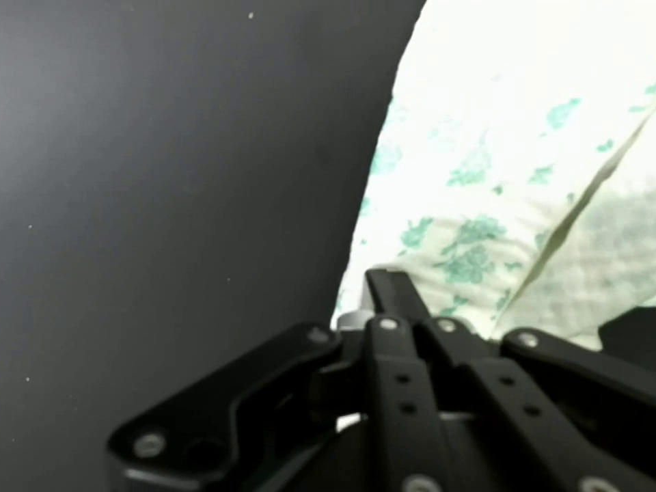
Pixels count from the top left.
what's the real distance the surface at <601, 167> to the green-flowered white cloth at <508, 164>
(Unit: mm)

29

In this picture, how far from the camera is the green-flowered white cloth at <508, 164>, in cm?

15.9

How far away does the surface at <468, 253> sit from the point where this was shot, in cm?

16.5

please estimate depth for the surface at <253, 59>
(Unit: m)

0.170

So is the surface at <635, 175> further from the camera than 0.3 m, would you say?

no

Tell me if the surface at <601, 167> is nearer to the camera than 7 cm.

no

